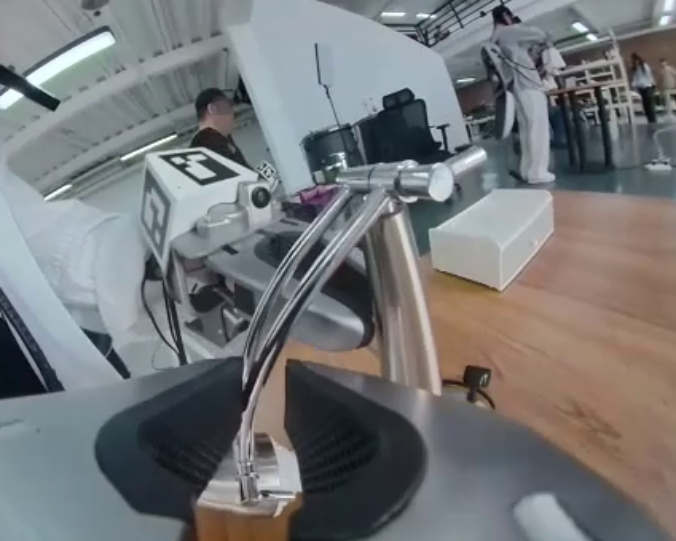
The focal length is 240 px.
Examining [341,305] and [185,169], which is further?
[185,169]

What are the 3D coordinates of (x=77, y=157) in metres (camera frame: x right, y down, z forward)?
(-4.415, -1.925, 2.321)

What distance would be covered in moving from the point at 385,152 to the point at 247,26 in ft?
6.498

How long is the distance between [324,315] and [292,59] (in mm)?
3265

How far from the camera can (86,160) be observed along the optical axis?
2.439 meters

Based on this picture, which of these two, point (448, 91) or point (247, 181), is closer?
point (247, 181)

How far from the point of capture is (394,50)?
3.035 m

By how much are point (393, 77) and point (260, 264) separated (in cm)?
420.7

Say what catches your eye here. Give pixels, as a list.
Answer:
- post [408, 304]
- metal bracket [273, 473]
- thin curved arm rods [300, 278]

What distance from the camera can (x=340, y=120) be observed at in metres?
2.700

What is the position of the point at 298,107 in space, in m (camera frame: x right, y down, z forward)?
(-0.362, -1.842, 2.362)

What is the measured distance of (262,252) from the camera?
0.150 m

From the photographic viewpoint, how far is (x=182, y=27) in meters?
1.373

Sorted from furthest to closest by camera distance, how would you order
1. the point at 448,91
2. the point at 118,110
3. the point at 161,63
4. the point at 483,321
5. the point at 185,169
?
the point at 448,91 → the point at 118,110 → the point at 161,63 → the point at 483,321 → the point at 185,169

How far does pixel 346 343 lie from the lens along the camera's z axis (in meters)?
0.117

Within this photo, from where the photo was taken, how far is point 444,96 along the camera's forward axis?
147.56 inches

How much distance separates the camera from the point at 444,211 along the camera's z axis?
7.091 feet

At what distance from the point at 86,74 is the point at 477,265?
3.425m
